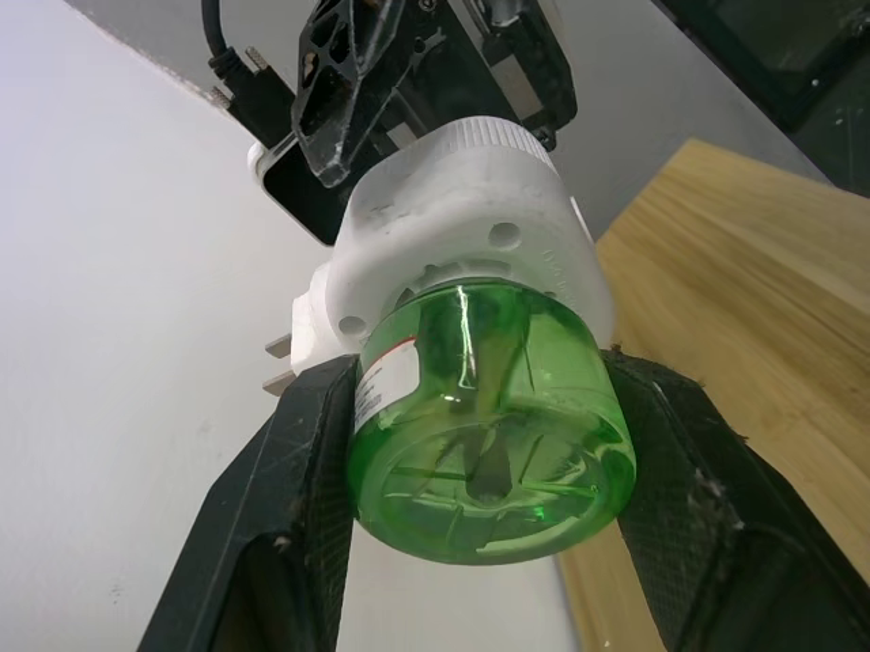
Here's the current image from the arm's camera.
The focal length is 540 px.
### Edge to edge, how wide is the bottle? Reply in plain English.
I'd say 3.7cm.

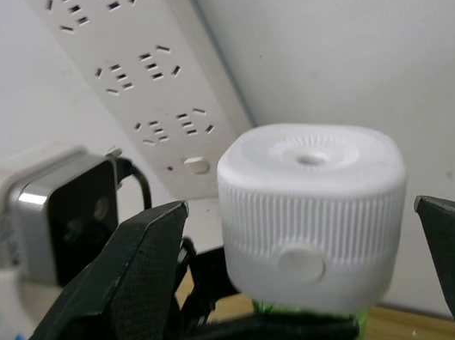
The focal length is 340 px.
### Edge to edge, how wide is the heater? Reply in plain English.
I'd say 5.3cm.

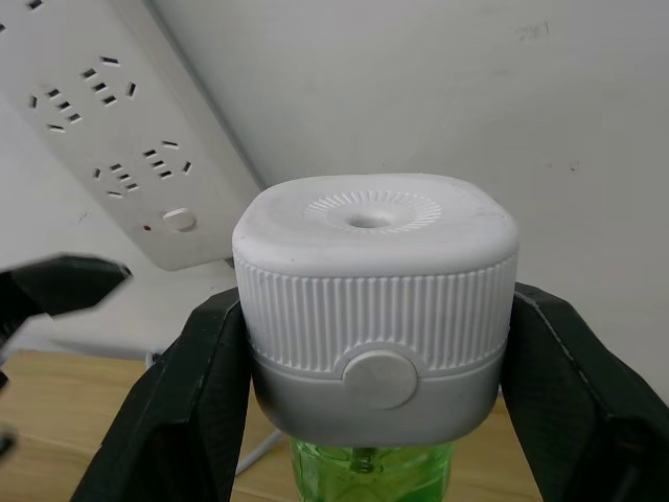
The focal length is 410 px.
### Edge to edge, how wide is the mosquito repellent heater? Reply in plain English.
I'd say 5.0cm.

